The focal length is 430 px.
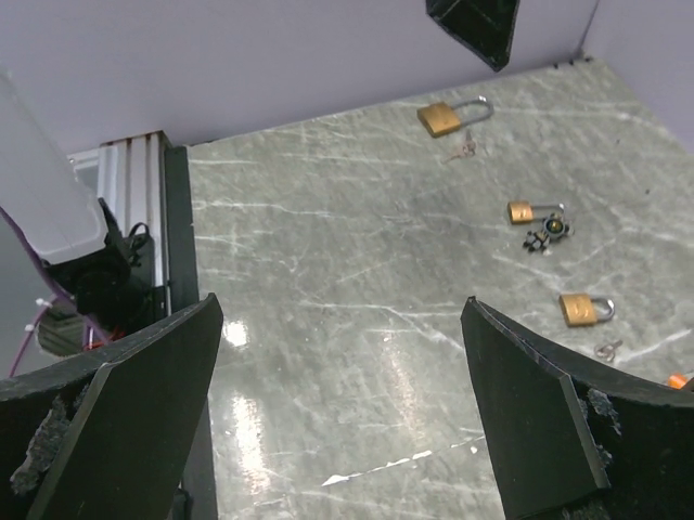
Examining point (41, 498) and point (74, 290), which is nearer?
point (41, 498)

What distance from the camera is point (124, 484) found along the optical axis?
0.293 ft

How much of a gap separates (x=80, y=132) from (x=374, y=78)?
457 mm

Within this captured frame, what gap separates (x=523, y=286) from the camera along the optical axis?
0.508 metres

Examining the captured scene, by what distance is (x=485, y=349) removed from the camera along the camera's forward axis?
12.4 cm

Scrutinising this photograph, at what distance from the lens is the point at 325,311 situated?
19.83 inches

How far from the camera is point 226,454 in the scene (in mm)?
428

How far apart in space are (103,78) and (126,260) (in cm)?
30.7

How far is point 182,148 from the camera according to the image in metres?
0.665

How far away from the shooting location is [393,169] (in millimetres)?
611

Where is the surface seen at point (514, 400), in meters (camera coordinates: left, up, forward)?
(-0.038, -0.034, 0.101)

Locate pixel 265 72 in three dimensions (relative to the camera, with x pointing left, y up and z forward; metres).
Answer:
(0.132, 0.274, 0.626)

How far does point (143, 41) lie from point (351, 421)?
536mm

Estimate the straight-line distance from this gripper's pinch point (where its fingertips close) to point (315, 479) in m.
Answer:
0.331

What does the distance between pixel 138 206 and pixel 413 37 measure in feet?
1.560

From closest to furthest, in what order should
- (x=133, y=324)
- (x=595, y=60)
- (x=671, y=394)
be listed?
(x=671, y=394) → (x=133, y=324) → (x=595, y=60)

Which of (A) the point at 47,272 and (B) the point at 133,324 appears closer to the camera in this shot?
(A) the point at 47,272

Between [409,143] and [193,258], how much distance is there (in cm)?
34.8

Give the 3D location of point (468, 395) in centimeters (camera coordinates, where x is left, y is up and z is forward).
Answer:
(-12.0, -14.5, 44.7)

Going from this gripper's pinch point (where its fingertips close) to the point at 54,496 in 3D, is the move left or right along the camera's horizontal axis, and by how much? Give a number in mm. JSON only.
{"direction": "left", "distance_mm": 45}

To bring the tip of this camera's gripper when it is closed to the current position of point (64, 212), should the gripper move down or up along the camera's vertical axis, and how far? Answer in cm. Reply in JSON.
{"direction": "up", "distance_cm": 5.6}

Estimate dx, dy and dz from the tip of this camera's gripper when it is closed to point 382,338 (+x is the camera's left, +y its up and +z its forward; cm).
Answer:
(-3.6, -7.3, 33.4)

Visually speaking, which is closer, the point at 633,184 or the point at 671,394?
the point at 671,394

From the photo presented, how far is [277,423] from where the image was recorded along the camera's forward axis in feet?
1.448

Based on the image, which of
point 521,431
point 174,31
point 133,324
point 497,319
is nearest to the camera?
point 521,431

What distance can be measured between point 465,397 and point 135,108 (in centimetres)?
59.9

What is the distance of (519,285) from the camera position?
50.9 centimetres
